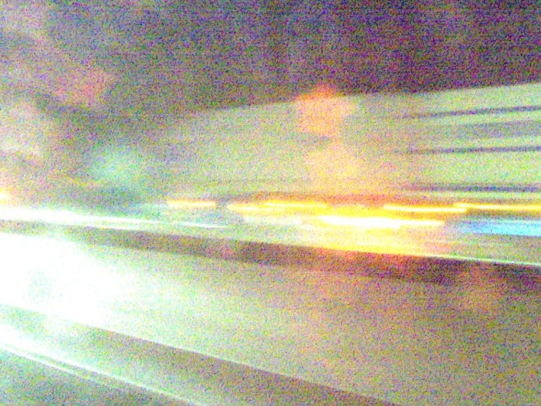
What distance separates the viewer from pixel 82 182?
80228 millimetres

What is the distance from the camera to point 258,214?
2466 cm

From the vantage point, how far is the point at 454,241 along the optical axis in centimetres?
571

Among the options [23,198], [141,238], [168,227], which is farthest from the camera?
[23,198]

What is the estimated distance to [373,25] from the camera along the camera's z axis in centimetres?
7631

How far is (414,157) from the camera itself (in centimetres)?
1951

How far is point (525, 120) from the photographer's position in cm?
1699

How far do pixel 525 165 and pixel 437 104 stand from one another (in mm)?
3371

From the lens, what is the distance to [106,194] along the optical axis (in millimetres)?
74490

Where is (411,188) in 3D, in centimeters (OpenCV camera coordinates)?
(371, -35, 1984)

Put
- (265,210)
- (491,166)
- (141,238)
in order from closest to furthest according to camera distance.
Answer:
(141,238) → (491,166) → (265,210)

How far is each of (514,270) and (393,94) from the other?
5720mm

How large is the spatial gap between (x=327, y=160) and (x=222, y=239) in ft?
45.9

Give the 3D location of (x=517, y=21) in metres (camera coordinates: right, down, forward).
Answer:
(20.14, -14.34, 60.11)

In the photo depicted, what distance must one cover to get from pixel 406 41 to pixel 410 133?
59.3 metres

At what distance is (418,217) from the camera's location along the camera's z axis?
19685 mm

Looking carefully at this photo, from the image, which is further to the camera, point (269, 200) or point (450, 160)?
point (269, 200)

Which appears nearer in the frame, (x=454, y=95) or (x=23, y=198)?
(x=454, y=95)

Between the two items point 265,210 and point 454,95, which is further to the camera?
point 265,210

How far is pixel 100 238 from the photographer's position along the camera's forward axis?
26.9 ft

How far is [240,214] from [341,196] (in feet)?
13.1

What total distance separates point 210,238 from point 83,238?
48.4 inches

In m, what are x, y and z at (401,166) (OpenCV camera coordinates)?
(3.43, -0.91, 19.77)
